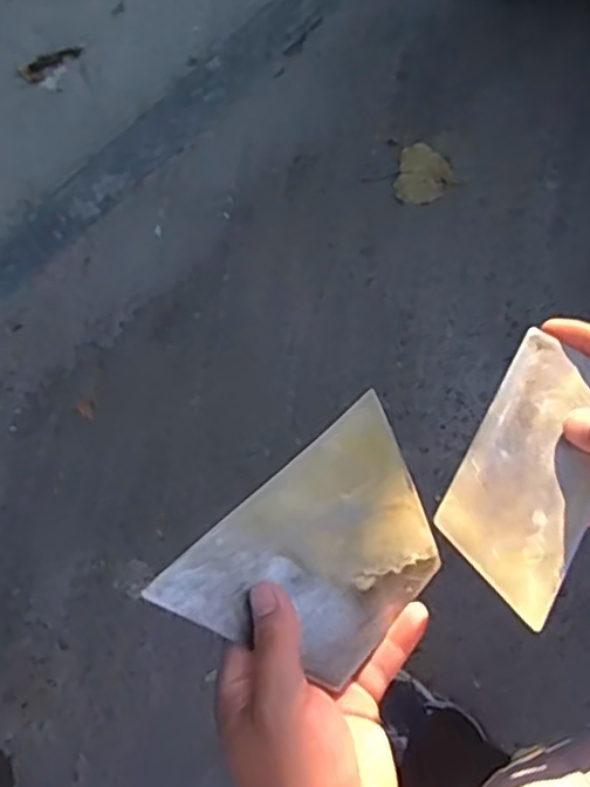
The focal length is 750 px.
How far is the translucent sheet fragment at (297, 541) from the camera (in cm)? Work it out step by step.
Endpoints: (145, 599), (377, 395)
True size ≈ 17.4 cm
Size in pixels = √((377 − 145)² + (599 − 395)²) = 309 px
Distance from the camera = focal length × true size / size in pixels = 750 × 17.4 / 309 = 42.2 cm
